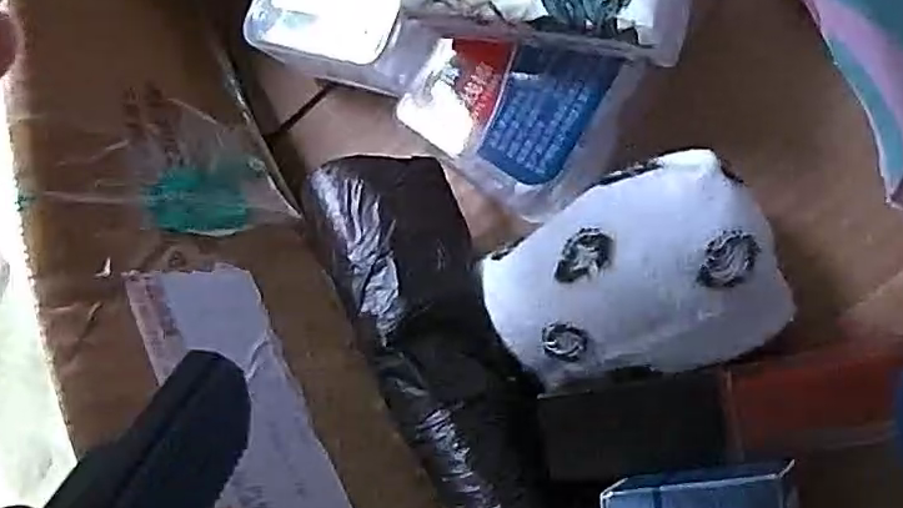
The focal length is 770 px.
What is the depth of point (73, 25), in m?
0.178
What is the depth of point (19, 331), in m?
0.262
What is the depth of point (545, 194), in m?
0.175
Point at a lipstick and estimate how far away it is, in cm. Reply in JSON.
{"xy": [766, 410], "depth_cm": 14.3}
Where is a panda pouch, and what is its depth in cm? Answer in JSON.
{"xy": [641, 266], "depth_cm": 14.7}
